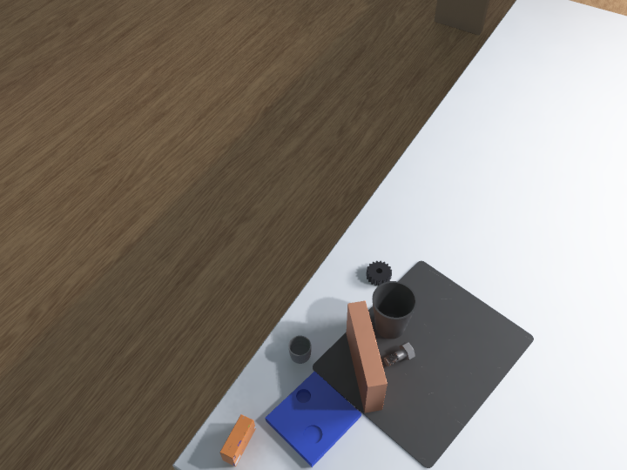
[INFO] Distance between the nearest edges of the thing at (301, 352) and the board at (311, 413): 25 millimetres
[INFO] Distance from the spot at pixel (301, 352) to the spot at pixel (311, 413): 110 millimetres
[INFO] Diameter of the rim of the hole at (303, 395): 23 millimetres
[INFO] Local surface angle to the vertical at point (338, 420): 90°
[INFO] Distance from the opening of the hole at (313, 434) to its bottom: 3 millimetres
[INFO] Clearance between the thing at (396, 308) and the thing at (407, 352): 16 millimetres
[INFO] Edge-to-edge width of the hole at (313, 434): 28 millimetres
